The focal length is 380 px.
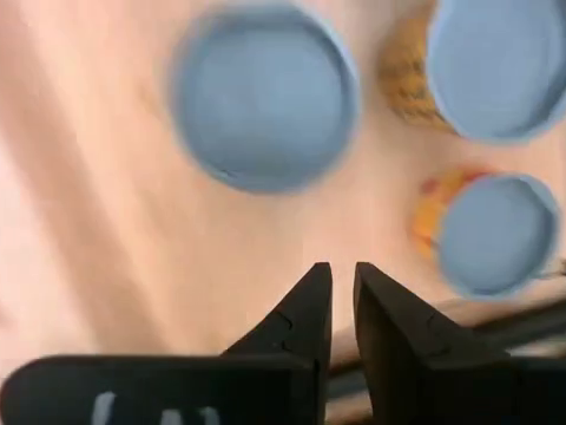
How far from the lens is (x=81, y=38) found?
21.2 cm

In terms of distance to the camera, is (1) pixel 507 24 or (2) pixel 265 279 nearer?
(1) pixel 507 24

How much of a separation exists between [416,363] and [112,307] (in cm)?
23.9

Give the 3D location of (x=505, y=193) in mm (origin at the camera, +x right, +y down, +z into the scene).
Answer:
(108, -9, 179)

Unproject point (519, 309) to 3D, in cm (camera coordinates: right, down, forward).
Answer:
(17.5, 7.2, 27.0)

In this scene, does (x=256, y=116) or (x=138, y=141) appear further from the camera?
(x=138, y=141)

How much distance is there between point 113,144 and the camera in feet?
0.75

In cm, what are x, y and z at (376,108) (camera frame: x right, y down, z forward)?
(5.8, -6.4, 23.1)

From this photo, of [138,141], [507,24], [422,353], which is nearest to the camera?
[422,353]

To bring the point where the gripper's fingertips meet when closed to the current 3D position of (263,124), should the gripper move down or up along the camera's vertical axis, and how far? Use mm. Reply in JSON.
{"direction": "up", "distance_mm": 50}

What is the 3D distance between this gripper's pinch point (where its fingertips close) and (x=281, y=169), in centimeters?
5.0

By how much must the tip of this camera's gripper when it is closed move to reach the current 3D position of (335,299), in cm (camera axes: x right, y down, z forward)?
(1.9, 4.1, 15.8)

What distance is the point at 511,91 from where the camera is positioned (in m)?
0.14

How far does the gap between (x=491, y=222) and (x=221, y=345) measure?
0.19 metres

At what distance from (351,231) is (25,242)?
7.91 inches

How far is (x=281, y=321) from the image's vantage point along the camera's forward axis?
0.232 feet

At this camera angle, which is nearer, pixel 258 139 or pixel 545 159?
pixel 258 139

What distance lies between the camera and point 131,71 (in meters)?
0.22

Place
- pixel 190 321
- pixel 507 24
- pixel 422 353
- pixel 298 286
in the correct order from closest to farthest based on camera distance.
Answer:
pixel 422 353, pixel 298 286, pixel 507 24, pixel 190 321

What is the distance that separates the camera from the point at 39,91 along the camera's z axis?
0.22m

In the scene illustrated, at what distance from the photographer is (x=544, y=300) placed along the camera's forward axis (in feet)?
0.89

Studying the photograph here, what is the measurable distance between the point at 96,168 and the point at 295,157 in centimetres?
14.7

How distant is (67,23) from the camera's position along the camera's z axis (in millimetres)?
209

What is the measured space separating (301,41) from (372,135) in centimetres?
12.0

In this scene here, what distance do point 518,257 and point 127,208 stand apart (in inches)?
8.70

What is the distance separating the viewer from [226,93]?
13.1 centimetres

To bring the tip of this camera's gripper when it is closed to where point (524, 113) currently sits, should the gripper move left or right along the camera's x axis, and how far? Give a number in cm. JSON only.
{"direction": "right", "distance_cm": 7.3}
